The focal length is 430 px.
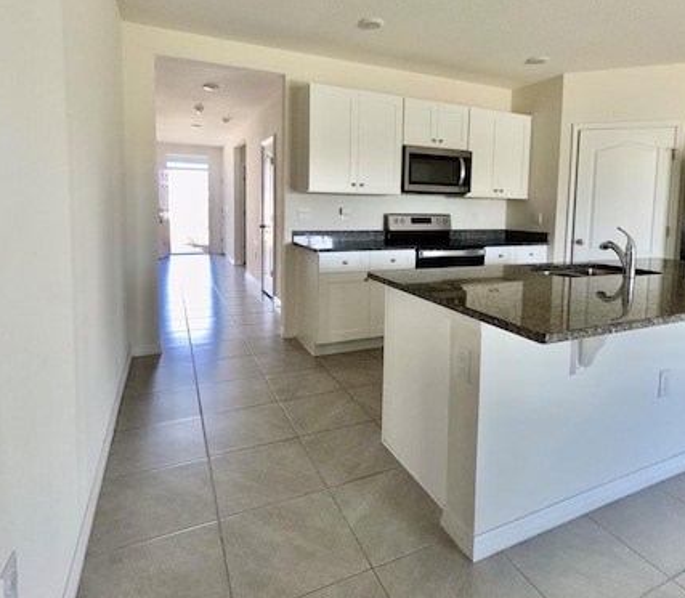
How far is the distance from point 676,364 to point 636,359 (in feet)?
1.00

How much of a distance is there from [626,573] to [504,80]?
4138 mm

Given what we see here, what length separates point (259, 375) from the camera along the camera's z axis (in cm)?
325

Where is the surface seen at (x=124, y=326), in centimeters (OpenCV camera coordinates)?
(-149, 15, 318)

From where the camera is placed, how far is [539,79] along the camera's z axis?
3982 millimetres

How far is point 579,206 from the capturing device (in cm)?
396

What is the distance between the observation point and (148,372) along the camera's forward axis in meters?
3.32

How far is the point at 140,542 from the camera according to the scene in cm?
178

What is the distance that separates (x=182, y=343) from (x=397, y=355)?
2.44m

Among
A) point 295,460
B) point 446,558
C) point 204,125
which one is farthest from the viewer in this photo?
point 204,125

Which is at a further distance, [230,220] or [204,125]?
[230,220]

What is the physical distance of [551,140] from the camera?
3999 millimetres

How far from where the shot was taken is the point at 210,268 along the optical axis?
7.81 m

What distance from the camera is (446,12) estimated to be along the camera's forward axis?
2.64m

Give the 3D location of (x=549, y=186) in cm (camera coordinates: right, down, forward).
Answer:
(209, -114, 411)

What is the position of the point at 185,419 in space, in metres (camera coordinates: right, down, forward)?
(-0.87, 0.65, 2.65)

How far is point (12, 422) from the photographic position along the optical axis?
1.04 m

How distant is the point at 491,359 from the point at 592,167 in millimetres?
3312

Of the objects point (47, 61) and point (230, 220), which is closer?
point (47, 61)

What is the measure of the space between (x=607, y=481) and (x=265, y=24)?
3.41m

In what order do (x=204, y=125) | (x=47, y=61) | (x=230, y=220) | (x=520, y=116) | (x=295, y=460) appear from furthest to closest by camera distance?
(x=230, y=220), (x=204, y=125), (x=520, y=116), (x=295, y=460), (x=47, y=61)

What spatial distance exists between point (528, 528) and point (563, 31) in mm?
3168
